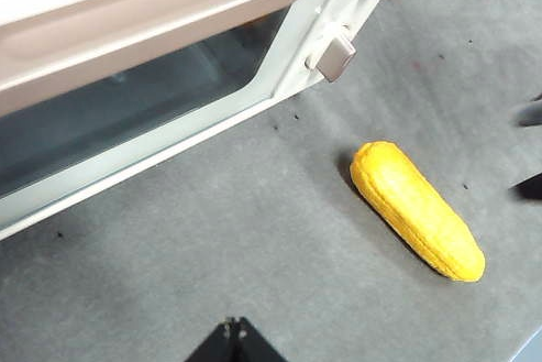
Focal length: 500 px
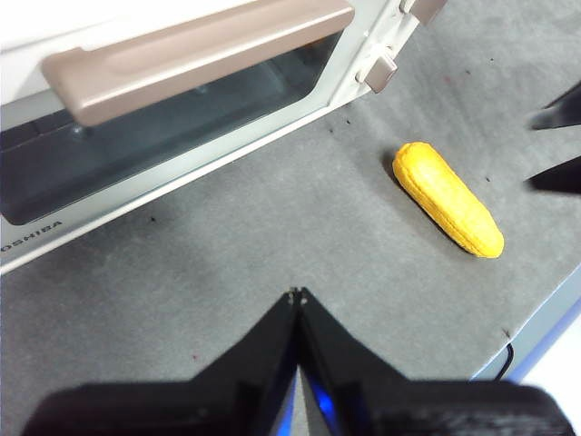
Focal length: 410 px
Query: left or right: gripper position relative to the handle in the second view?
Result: right
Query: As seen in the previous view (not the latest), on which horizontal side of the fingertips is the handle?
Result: left
